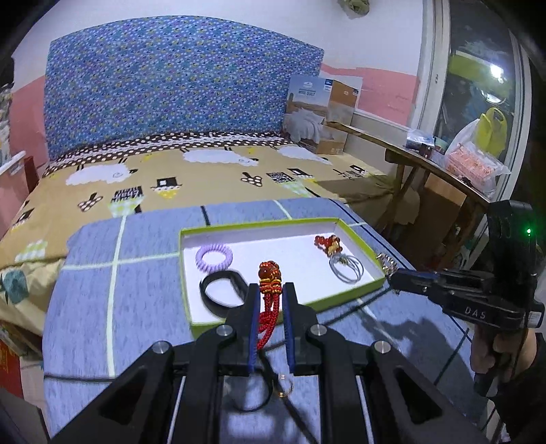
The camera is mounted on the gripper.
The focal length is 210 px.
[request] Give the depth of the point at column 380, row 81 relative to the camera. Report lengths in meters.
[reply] 1.020 m
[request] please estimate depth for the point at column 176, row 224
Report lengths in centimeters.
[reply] 33.4 cm
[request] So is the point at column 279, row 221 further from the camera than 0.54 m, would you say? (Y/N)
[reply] N
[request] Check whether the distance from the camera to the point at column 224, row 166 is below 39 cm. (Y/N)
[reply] N
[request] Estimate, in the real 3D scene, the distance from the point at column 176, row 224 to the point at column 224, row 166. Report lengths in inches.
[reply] 21.2 in
